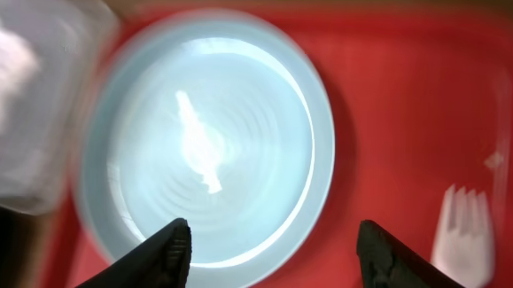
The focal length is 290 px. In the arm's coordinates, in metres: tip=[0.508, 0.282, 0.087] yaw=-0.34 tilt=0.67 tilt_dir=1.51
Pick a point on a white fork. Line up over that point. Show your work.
White fork: at (462, 226)
Spot straight below the gripper: (302, 214)
Offset right in the picture ≈ 0.086 m
Offset up in the picture ≈ -0.006 m
Picture right, in the arm's axes = (cos(yaw), sin(yaw)) = (cos(-0.34), sin(-0.34)) = (0.943, -0.333)
Picture up, in the arm's axes = (-sin(yaw), cos(yaw)) = (0.333, 0.943)
Move = offset right * picture right + offset up * picture up = 0.086 * (0.943, -0.333) + (-0.006) * (0.333, 0.943) = (0.079, -0.034) m
Goal = tip + move = (0.508, 0.282) + (0.079, -0.034) = (0.587, 0.248) m
Length of the move = sqrt(0.079^2 + (-0.034)^2) = 0.086 m
Lined up before moving (within 0.02 m)? 0.086 >= 0.02, so no
